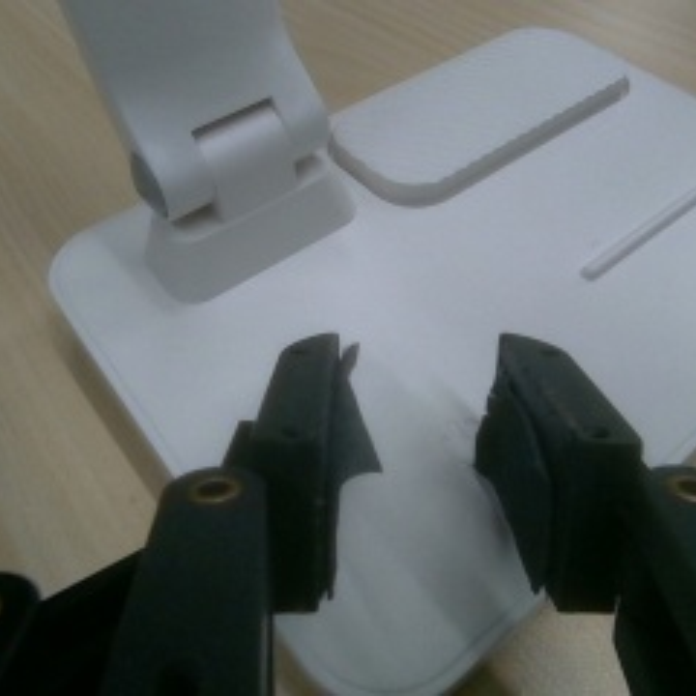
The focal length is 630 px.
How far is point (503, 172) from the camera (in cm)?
15.5
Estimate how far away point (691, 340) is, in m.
0.125
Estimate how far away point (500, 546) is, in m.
0.101
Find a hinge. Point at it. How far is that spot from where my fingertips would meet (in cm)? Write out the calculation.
Where the fingertips would meet: at (411, 396), depth ≈ 11.2 cm
Hinge: at (233, 181), depth ≈ 12.2 cm
Ahead = object depth - fingertip depth = 12.2 - 11.2 = 1.0 cm
Right of the fingertips ≈ -3.4 cm
Down from the fingertips ≈ -4.1 cm
Straight-line distance = sqrt(ahead^2 + right^2 + down^2) = sqrt(1.0^2 + (-3.4)^2 + (-4.1)^2) = 5.4 cm
